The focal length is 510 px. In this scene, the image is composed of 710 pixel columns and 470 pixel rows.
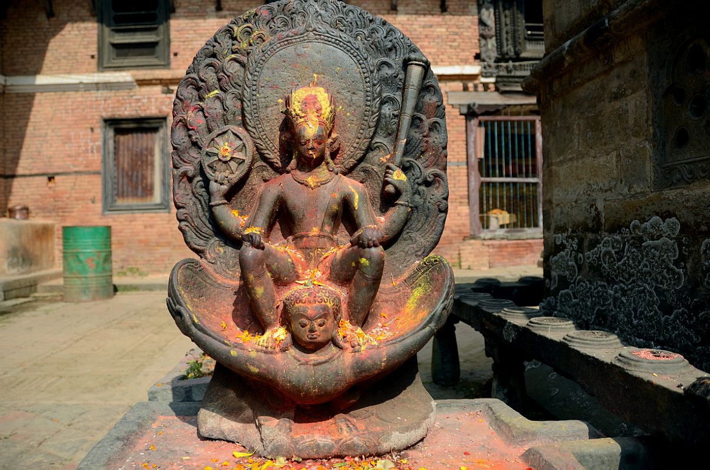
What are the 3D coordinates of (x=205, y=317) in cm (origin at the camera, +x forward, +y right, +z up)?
(280, -81, -45)

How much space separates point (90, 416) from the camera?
4191mm

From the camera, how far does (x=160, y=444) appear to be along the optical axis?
269cm

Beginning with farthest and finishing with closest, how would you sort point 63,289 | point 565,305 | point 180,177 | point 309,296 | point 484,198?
point 484,198
point 63,289
point 565,305
point 180,177
point 309,296

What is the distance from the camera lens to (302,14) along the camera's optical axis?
10.8 feet

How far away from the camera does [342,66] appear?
3240mm

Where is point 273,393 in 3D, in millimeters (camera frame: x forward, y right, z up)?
(2660, -421, -824)

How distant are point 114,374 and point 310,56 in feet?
12.9

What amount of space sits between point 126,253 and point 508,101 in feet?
29.2

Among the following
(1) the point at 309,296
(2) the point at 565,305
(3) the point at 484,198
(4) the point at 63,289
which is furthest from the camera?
(3) the point at 484,198

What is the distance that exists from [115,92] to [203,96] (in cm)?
921

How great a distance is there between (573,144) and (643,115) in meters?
0.85

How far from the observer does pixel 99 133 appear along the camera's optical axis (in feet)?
36.5

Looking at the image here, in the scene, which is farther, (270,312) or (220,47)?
(220,47)

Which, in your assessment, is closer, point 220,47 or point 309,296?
point 309,296

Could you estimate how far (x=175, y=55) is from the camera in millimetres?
11227

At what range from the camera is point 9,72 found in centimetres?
1127

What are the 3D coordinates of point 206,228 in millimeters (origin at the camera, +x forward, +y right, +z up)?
(3170, -919, 42)

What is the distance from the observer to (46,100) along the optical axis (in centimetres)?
1116

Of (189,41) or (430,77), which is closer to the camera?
(430,77)

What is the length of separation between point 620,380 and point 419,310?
115cm

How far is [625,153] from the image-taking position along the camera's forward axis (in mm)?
3703

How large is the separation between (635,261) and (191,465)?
3126 mm
